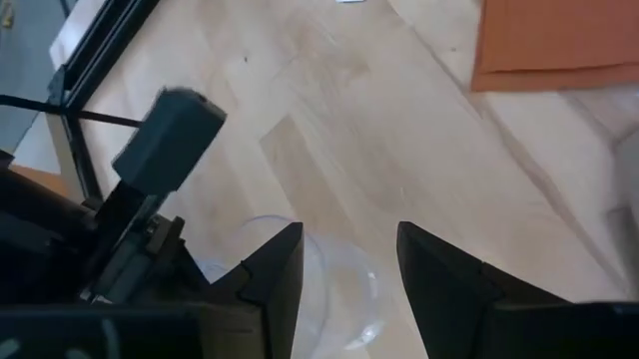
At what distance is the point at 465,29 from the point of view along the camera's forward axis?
259 mm

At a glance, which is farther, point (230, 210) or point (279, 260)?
point (230, 210)

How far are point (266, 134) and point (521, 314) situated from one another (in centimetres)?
32.4

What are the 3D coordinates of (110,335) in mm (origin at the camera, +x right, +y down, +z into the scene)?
(-24, 17, 36)

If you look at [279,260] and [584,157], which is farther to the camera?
[584,157]

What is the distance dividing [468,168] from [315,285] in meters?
0.17

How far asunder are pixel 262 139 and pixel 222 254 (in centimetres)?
14.2

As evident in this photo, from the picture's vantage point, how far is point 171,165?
0.10 m

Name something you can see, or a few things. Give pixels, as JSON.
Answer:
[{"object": "clear cup", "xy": [344, 295]}]

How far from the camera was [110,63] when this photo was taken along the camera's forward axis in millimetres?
505

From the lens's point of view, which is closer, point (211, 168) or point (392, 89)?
point (392, 89)

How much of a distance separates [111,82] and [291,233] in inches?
21.85

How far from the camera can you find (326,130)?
31.6cm

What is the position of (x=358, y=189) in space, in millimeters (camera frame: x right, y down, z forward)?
(34, 6, 296)

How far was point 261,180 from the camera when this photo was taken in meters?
0.35

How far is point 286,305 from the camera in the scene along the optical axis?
76mm

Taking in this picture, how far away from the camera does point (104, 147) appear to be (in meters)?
0.51

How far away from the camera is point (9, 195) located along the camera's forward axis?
0.11m
